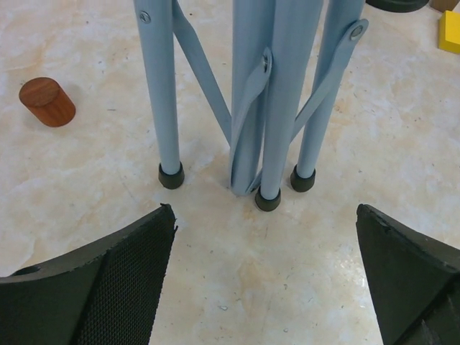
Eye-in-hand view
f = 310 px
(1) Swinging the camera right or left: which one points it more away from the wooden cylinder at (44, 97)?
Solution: right
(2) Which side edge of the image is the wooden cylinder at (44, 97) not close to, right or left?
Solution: right
